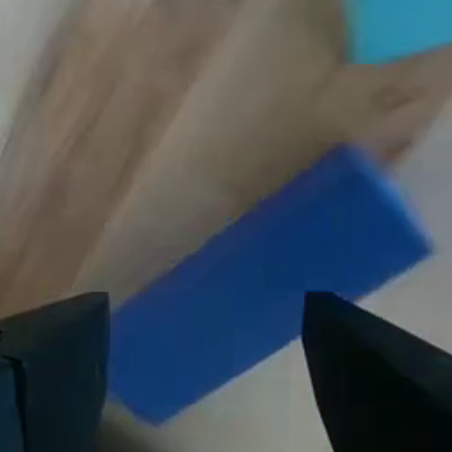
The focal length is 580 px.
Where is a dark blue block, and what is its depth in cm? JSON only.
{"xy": [328, 239], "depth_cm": 11.5}
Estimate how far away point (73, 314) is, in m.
0.094
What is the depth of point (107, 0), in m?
0.110
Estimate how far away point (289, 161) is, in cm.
12.0
